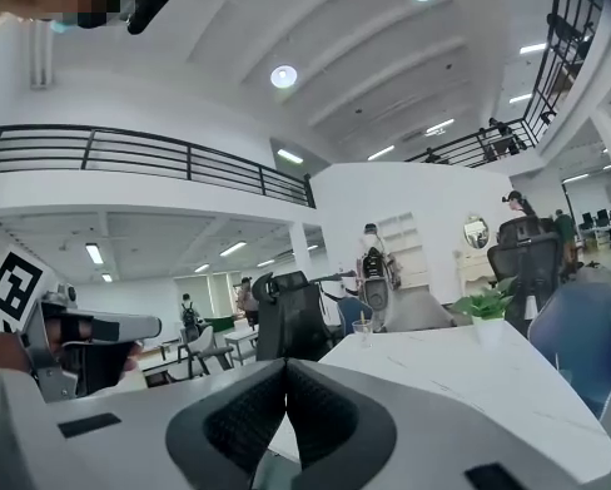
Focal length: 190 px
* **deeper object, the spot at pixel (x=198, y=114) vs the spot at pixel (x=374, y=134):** The spot at pixel (x=374, y=134)
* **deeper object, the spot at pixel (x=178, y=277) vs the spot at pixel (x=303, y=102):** The spot at pixel (x=178, y=277)
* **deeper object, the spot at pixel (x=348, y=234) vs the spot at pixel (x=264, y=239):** The spot at pixel (x=264, y=239)
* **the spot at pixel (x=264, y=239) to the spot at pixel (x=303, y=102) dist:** 14 ft
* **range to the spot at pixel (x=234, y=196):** 10 ft
